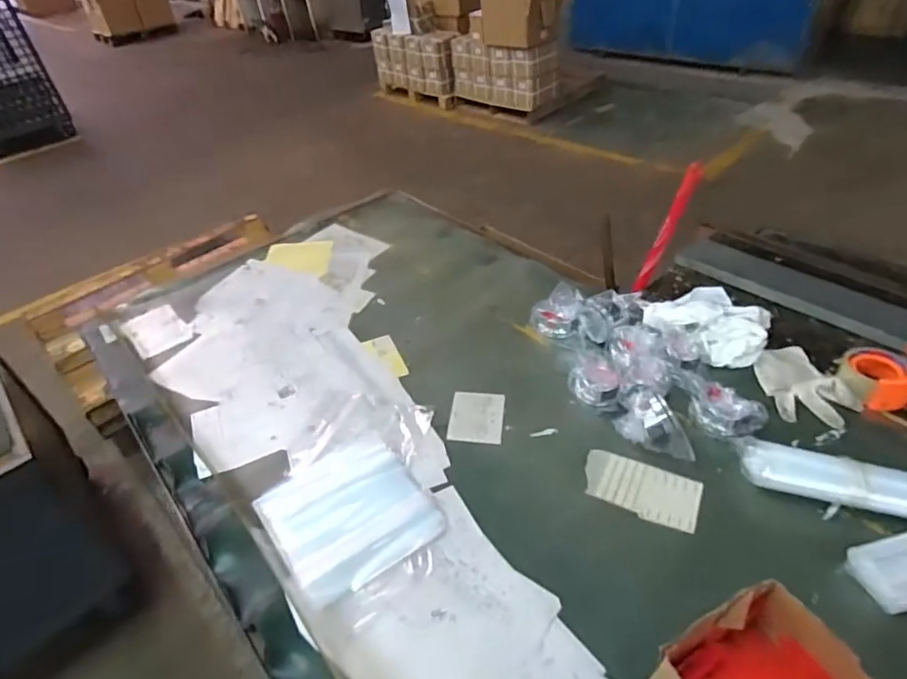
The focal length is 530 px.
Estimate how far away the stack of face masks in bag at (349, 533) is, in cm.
74.4
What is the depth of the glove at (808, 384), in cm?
84.6
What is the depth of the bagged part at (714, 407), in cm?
81.8
